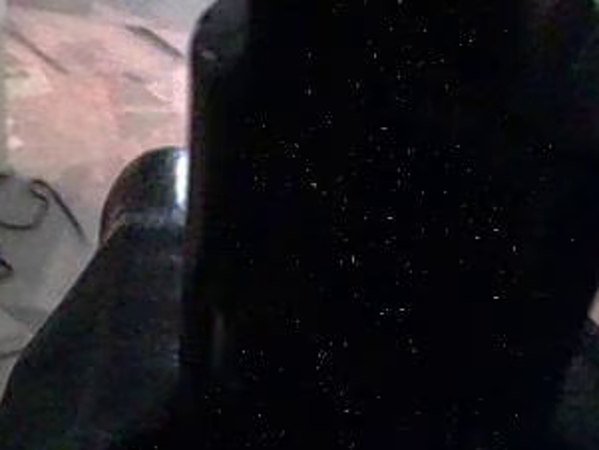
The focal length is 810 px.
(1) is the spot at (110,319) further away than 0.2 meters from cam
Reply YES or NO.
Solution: NO
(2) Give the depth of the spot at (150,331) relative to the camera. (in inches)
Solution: I'd estimate 2.5 inches.
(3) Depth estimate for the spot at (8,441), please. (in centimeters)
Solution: It's roughly 6.1 centimeters from the lens.
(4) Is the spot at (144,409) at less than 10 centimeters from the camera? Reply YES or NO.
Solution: YES
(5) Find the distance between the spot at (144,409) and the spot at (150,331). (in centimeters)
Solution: Looks like 0.7 centimeters.
